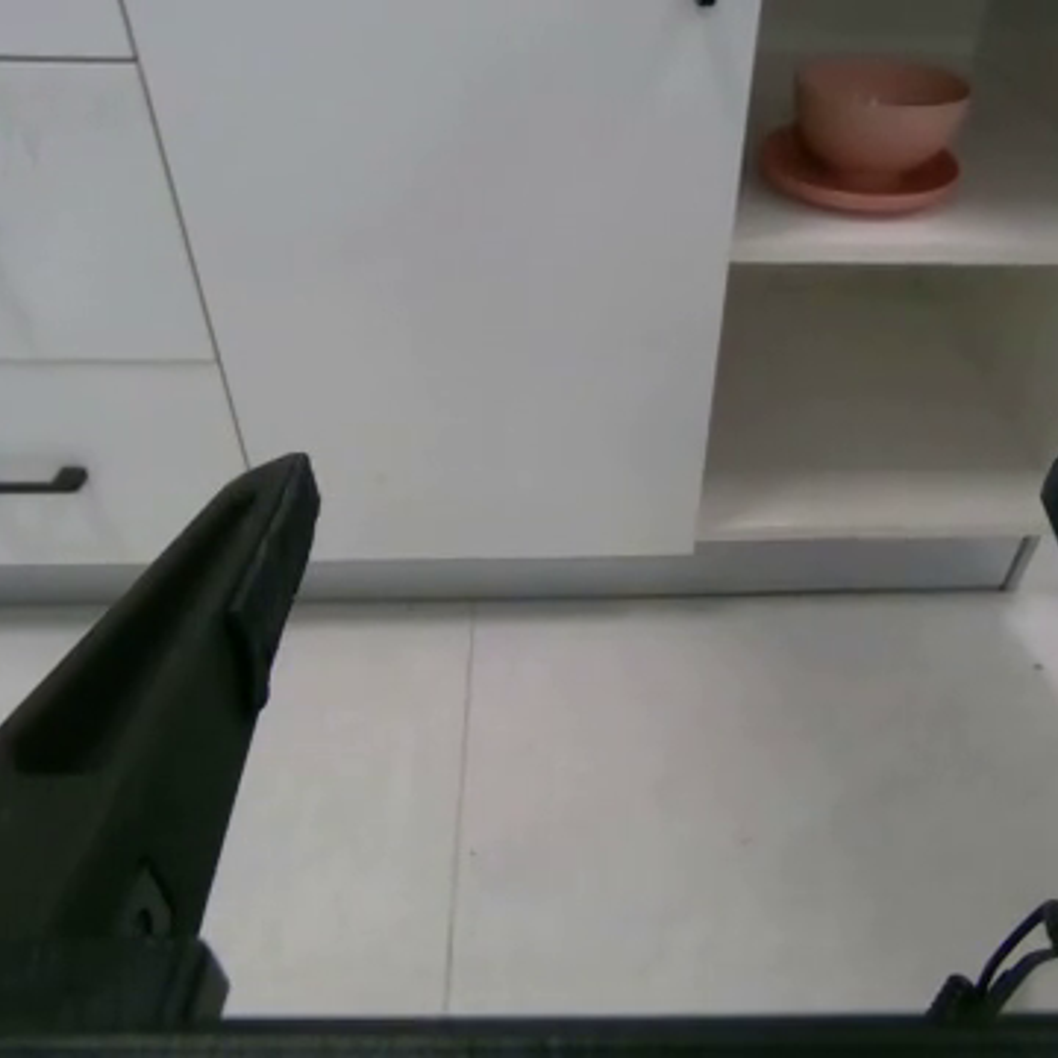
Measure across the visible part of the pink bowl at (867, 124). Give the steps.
Physical size ≈ 12.8 cm
Opposite edges: (797, 124), (959, 124)
Size in pixels = 959 − 797 = 162 px
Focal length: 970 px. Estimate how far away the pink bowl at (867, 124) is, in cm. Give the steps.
Depth = focal length × physical size ÷ size in pixels = 970 × 12.8 ÷ 162 = 76.6 cm
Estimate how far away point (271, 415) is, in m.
0.79
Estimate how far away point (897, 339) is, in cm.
112.3
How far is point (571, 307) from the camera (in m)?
0.74
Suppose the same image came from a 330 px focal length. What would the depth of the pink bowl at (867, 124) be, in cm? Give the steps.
Depth = focal length × physical size ÷ size in pixels = 330 × 12.8 ÷ 162 = 26.1 cm
